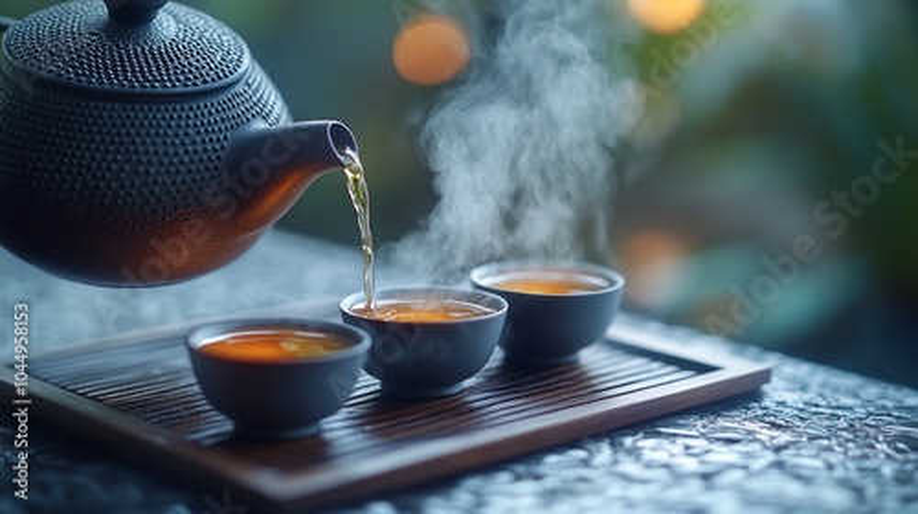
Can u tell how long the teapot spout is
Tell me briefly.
2.3 inches or so.

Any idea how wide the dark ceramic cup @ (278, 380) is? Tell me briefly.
Looks like 2.3 inches.

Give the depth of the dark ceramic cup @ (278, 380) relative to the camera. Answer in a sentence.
I'd estimate 27.7 inches.

